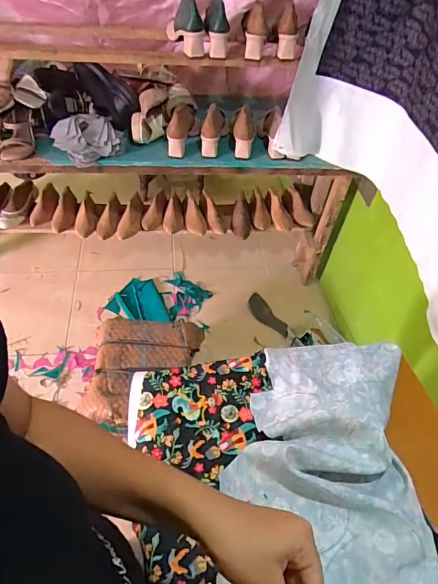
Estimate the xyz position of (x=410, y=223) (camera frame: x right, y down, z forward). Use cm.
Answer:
(51.4, -18.3, 112.3)

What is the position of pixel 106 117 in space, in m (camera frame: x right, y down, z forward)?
(-0.357, -0.552, 1.324)

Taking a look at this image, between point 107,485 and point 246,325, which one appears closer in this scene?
point 107,485

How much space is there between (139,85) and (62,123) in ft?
0.930

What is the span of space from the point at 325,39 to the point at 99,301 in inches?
46.72

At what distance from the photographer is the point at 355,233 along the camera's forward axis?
153.3cm

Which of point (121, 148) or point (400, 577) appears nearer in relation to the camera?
point (400, 577)

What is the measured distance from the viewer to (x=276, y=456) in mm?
549

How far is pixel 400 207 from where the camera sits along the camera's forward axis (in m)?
1.190

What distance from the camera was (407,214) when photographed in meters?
1.143

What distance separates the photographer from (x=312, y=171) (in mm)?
1344

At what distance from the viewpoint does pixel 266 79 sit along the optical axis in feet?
4.946

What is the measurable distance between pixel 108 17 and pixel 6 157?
0.581m

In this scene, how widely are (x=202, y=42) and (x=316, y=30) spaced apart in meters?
0.316

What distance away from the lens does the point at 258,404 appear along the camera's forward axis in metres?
0.658

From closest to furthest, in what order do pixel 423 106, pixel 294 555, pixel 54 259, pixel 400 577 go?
1. pixel 294 555
2. pixel 400 577
3. pixel 423 106
4. pixel 54 259

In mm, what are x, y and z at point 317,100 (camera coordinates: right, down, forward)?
(296, -577, 1259)

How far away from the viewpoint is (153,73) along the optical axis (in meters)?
1.298

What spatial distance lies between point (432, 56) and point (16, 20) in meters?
1.218

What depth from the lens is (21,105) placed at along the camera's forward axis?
127.5 cm

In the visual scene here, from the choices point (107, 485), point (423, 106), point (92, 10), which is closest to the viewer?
point (107, 485)

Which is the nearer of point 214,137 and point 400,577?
point 400,577

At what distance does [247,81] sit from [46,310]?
1.172 m
